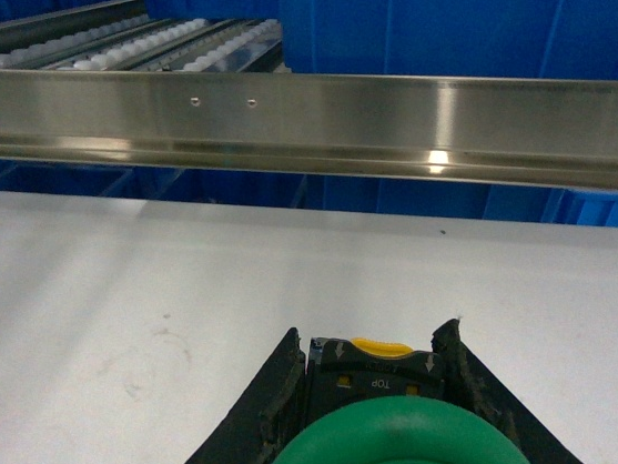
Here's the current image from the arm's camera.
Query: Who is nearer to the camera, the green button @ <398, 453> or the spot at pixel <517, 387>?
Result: Should be the green button @ <398, 453>.
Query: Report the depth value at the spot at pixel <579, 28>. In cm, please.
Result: Roughly 35.7 cm from the viewpoint.
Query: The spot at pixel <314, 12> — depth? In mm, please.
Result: Close to 387 mm.
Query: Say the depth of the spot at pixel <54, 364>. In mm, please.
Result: 404 mm, roughly.
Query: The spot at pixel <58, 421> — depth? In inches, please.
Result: Maybe 14.3 in.
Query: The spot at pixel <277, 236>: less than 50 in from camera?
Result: yep
